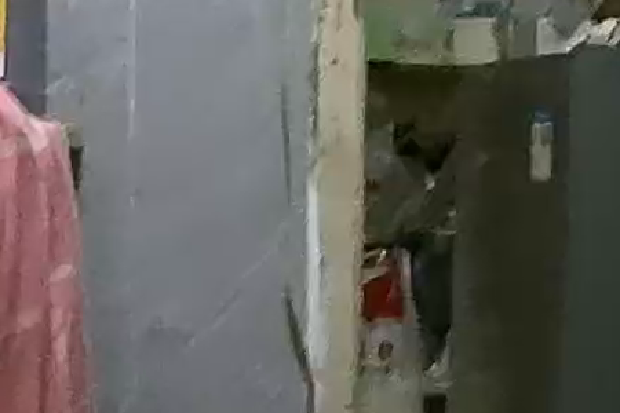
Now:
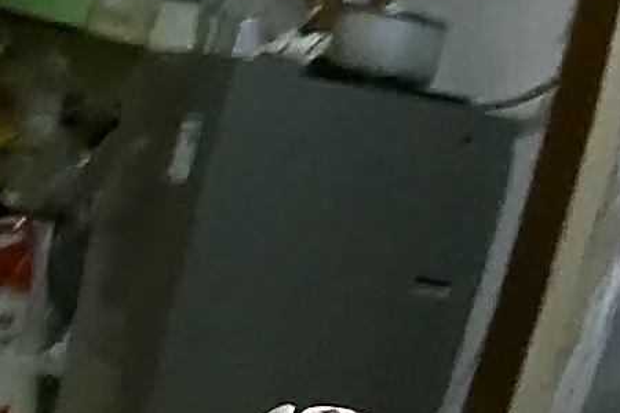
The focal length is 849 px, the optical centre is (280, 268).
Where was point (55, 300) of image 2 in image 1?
[427, 323]
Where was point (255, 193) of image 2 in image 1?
[616, 177]
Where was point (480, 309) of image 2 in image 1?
out of view
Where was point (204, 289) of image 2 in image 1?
[587, 277]
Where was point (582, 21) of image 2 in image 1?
out of view
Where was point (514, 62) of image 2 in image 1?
out of view
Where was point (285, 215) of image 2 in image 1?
out of view
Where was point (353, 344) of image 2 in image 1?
out of view
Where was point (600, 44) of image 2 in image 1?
out of view
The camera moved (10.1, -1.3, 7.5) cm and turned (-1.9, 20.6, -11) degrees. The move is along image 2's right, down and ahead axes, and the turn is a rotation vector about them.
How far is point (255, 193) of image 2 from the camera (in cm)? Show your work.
Same point in image 1: (616, 177)
Lens distortion: too large to triangulate
Depth by eye ≈ 112.6 cm
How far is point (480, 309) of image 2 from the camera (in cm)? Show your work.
Same point in image 1: out of view, so can't triangulate
Depth by eye ≈ 130.7 cm
